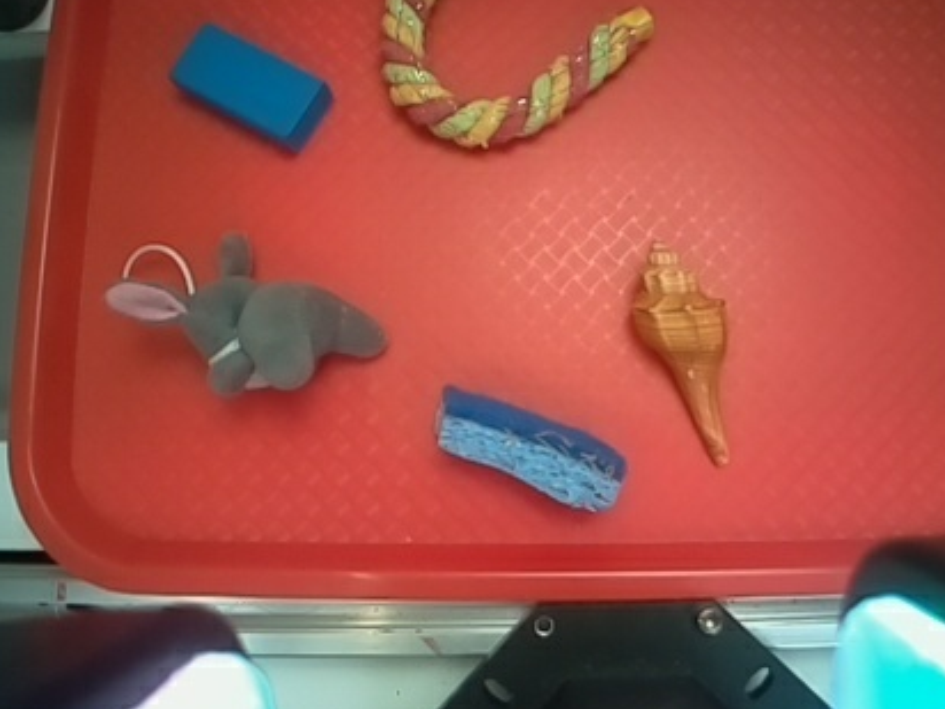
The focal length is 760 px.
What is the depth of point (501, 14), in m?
0.309
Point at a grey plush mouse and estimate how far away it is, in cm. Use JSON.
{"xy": [264, 329], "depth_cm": 26.0}
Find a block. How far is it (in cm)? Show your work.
Location: (251, 83)
Opposite edges: (233, 119), (270, 53)
Size in pixels = √((270 − 233)² + (119 − 53)²) = 76 px
Real size ≈ 3.0 cm
Distance = focal length × real size ÷ size in pixels = 760 × 3.0 ÷ 76 = 30.0 cm
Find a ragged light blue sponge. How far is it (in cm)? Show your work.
Location: (530, 450)
Opposite edges: (441, 409), (619, 488)
Size in pixels = √((619 − 441)² + (488 − 409)²) = 195 px
Real size ≈ 7.0 cm
Distance = focal length × real size ÷ size in pixels = 760 × 7.0 ÷ 195 = 27.3 cm
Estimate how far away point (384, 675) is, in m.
0.284
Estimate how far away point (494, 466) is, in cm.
28.8
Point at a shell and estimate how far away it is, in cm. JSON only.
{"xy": [684, 345], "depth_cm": 27.7}
